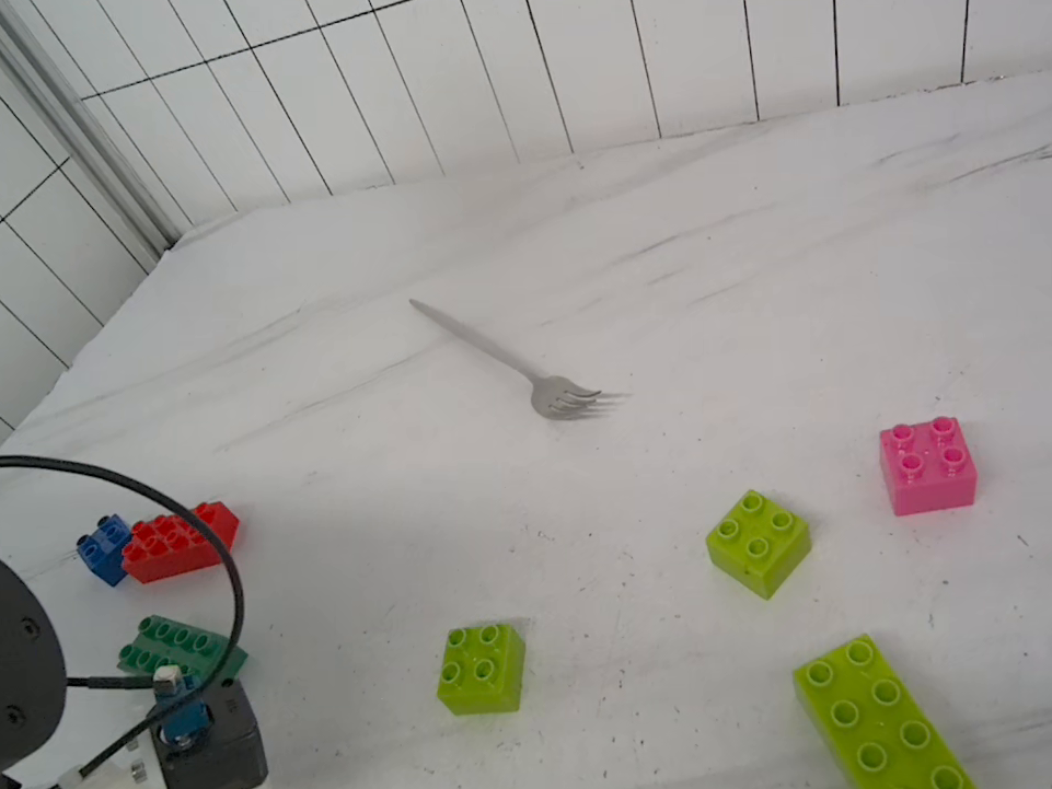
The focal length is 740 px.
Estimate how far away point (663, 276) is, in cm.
48.0
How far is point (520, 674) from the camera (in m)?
0.335
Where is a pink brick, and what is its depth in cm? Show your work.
Position in the image: (928, 467)
Edge pixels: (921, 424), (938, 511)
Size in pixels = √((938 - 921)² + (511 - 424)²) = 89 px
Physical size ≈ 3.6 cm
Depth = focal length × physical size / size in pixels = 740 × 3.6 / 89 = 29.9 cm
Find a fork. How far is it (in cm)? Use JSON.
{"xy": [512, 363], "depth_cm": 47.3}
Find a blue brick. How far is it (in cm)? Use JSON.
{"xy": [102, 549], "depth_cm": 46.3}
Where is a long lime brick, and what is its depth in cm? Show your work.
Position in the image: (890, 746)
Edge pixels: (842, 770), (929, 719)
Size in pixels = √((929 - 842)² + (770 - 719)²) = 101 px
Physical size ≈ 3.4 cm
Depth = focal length × physical size / size in pixels = 740 × 3.4 / 101 = 24.9 cm
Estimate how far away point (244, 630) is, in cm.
41.2
